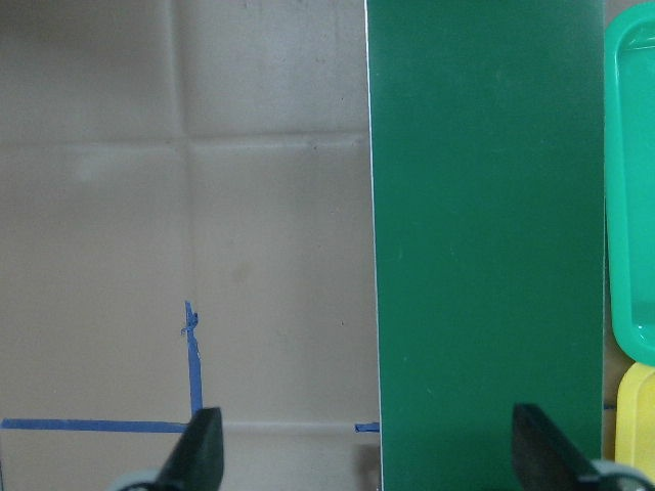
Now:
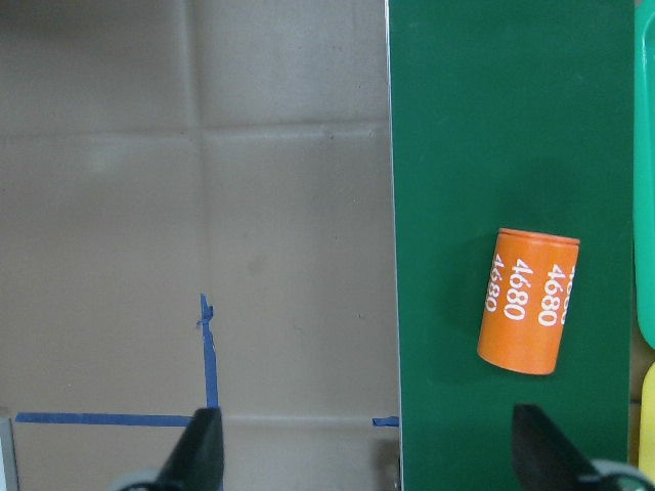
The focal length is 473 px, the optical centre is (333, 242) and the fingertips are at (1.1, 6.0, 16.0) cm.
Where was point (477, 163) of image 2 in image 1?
[453, 178]
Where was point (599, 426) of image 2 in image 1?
[574, 430]
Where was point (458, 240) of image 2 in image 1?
[434, 252]
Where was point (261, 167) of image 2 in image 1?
[245, 176]
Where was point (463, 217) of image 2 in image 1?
[439, 230]
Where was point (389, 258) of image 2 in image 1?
[370, 267]
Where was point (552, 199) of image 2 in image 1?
[525, 214]
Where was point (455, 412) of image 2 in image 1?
[434, 417]
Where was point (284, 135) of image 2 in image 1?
[267, 145]
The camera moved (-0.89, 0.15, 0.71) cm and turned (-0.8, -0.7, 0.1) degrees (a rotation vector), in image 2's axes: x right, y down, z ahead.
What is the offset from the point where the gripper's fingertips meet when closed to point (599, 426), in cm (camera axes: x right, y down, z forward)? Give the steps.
Match in image 1: (574, 430)
Lens distortion: small
With the camera's turn undone = (574, 430) rotated by (0.8, 0.7, -0.1) degrees = (580, 423)
Disparity in x = 580 - 599 = -19 px
Pixels from centre = 580 - 333 = 247 px
Depth = (focal length × move right - pixels from centre × move ahead) / disparity = (473 × (-0.89) - 247 × 0.71) / (-19) = (-420.97 - 175.37) / (-19) = -596.34 / (-19) = 31.4 cm
Right of the camera = (x - centre x) × depth / focal length = (599 - 333) × 31.4 / 473 = 17.7 cm
Down from the camera = (y - centre y) × depth / focal length = (426 - 242) × 31.4 / 473 = 12.2 cm
From the fingertips = (right, down, depth) - fingertips = (17.7, 12.2, 31.4) - (1.1, 6.0, 16.0) = (16.6, 6.2, 15.4) cm
Is that point where the fingertips would close? no
